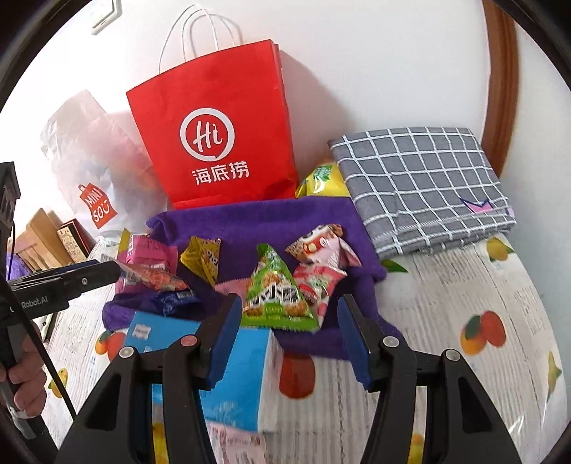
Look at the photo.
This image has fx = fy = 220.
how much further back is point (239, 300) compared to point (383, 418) 3.0 inches
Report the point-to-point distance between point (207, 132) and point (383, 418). 13.0 inches
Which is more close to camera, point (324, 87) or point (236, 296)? Point (236, 296)
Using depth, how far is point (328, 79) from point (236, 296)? 14.7 inches
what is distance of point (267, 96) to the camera 9.2 inches
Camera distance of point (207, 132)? 10.4 inches
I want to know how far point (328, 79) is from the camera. 11.8 inches
